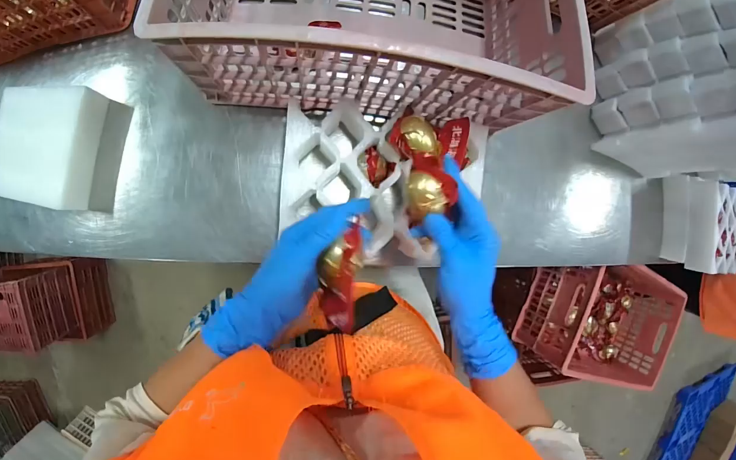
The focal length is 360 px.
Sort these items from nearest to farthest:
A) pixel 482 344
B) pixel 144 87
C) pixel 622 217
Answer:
pixel 482 344 → pixel 144 87 → pixel 622 217

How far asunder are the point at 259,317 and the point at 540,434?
31.1 centimetres

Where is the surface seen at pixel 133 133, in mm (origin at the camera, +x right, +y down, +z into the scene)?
(-373, -159, 477)

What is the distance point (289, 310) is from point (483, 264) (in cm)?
18.7

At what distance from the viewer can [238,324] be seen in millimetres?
303

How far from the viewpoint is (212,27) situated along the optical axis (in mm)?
254

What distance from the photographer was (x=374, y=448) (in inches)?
8.08

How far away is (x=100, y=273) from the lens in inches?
43.17

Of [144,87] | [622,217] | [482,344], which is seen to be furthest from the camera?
[622,217]

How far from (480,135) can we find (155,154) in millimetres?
482

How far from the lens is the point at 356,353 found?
0.301 meters

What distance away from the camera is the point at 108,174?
0.458 meters

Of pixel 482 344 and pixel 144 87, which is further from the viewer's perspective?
pixel 144 87

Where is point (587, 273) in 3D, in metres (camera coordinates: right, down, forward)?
(0.510, 0.097, 0.721)

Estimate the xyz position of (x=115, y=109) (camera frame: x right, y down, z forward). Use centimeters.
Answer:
(-39.7, -19.7, 44.8)

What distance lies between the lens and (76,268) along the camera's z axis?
0.955 meters

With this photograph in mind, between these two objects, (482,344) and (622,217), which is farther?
(622,217)

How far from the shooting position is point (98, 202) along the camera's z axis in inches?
18.23

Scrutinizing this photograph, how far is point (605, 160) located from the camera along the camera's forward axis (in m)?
0.594

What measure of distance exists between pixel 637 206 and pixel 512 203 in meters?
0.328

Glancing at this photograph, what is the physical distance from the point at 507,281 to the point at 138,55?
1097 mm

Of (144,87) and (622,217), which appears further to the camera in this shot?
(622,217)

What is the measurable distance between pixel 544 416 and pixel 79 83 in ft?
2.802
